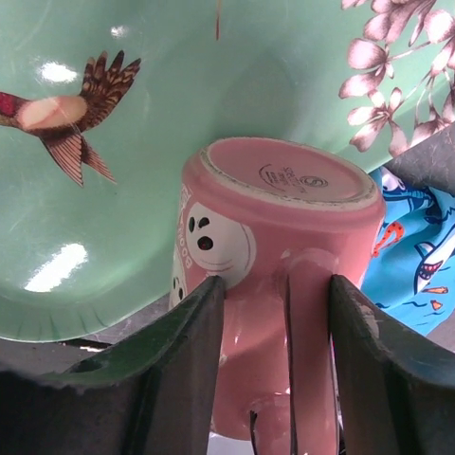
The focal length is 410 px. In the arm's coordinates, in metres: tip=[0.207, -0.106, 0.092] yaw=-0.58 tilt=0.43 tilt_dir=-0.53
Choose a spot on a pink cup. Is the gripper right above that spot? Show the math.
Pink cup: pixel (283, 208)
Where the gripper would land: (275, 280)
Offset right in the image ≈ 0.008 m
Offset up in the image ≈ 0.026 m
Image right, in the arm's axes = (cos(yaw), sin(yaw)) = (cos(-0.58), sin(-0.58)) = (0.836, -0.548)
Image up, in the arm's axes = (-sin(yaw), cos(yaw)) = (0.548, 0.836)
Move = offset right * image right + offset up * image up = 0.008 * (0.836, -0.548) + 0.026 * (0.548, 0.836) = (0.021, 0.017) m
Target = tip + move = (0.207, -0.106) + (0.021, 0.017) = (0.228, -0.089) m
Distance to move = sqrt(0.021^2 + 0.017^2) = 0.027 m
Lined up (within 0.02 m)? 0.027 >= 0.02, so no
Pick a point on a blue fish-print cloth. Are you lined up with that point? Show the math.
Blue fish-print cloth: pixel (445, 232)
Where the gripper would land: (275, 280)
Offset right in the image ≈ 0.150 m
Offset up in the image ≈ -0.093 m, after correcting for the viewing angle (in raw pixels, the point is above the landing spot)
Image right, in the arm's axes = (cos(yaw), sin(yaw)) = (cos(-0.58), sin(-0.58)) = (0.836, -0.548)
Image up, in the arm's axes = (-sin(yaw), cos(yaw)) = (0.548, 0.836)
Move = offset right * image right + offset up * image up = 0.150 * (0.836, -0.548) + (-0.093) * (0.548, 0.836) = (0.074, -0.160) m
Target = tip + move = (0.207, -0.106) + (0.074, -0.160) = (0.281, -0.266) m
Distance to move = sqrt(0.074^2 + (-0.160)^2) = 0.176 m
Lined up (within 0.02 m)? 0.176 >= 0.02, so no
